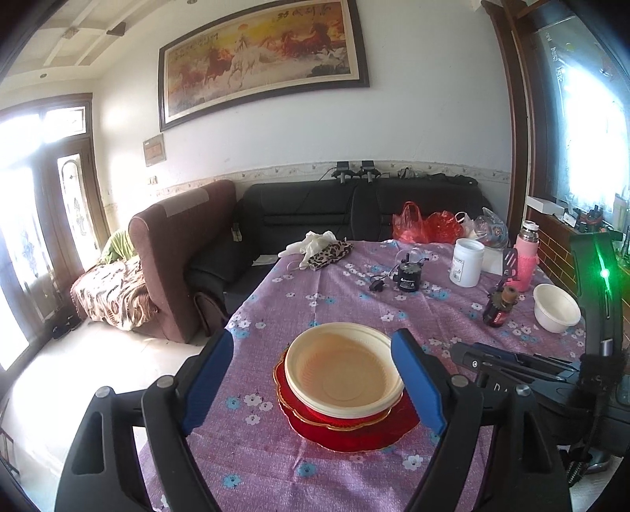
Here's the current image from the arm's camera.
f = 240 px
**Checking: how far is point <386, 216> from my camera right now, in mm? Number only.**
1507

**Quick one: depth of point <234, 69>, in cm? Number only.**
142.2

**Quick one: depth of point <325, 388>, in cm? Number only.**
28.1

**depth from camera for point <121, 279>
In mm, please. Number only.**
1541

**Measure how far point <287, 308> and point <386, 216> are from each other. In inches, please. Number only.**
47.0

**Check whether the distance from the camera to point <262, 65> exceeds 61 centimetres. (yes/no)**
Yes

